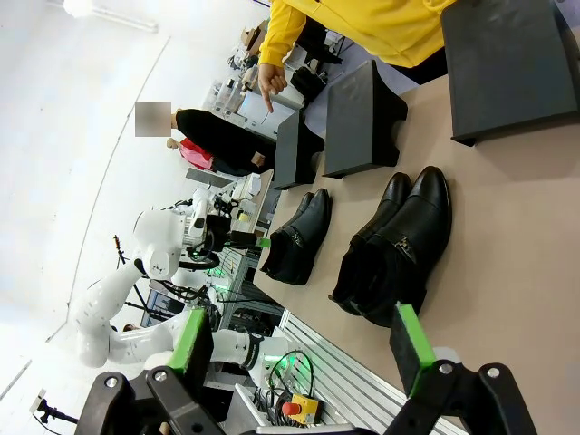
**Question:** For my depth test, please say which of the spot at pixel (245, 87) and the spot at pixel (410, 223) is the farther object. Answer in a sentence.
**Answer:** I think the spot at pixel (245, 87).

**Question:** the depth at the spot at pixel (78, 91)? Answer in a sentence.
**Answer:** I'd estimate 3.946 m.

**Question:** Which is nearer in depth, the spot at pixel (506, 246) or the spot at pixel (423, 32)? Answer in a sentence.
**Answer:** The spot at pixel (506, 246) is the nearer one.

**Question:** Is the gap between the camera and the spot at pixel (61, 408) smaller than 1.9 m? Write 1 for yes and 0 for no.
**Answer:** 0

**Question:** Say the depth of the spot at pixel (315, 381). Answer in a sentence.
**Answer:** It's roughly 0.893 m from the lens.

